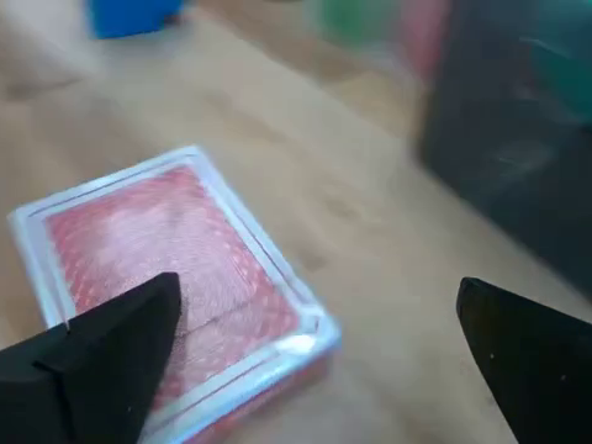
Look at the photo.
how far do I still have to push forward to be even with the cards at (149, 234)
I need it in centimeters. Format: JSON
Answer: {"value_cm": 1.8}
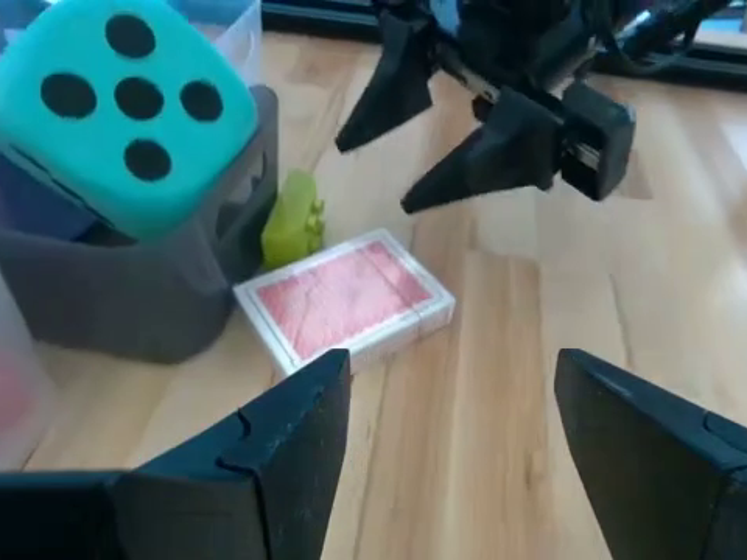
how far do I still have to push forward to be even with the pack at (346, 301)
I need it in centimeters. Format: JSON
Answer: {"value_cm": 13.6}
